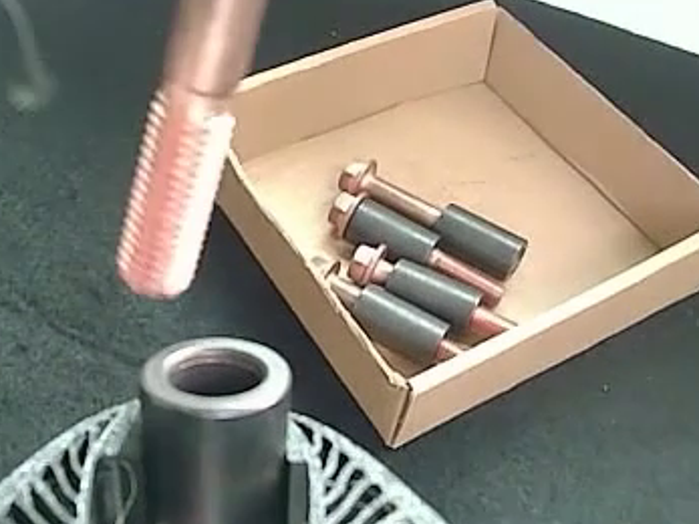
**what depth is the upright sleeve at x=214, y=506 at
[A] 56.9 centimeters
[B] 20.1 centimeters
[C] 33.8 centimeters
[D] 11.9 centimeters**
[D]

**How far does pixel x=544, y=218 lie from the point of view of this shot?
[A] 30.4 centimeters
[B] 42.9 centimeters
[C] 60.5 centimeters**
[B]

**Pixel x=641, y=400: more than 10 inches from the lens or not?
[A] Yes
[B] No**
[A]

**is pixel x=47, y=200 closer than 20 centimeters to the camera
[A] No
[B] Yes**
[A]

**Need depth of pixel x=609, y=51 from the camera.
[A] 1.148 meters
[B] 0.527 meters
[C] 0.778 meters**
[B]

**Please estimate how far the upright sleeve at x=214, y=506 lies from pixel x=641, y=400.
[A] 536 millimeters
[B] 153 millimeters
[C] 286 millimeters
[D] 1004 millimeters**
[C]

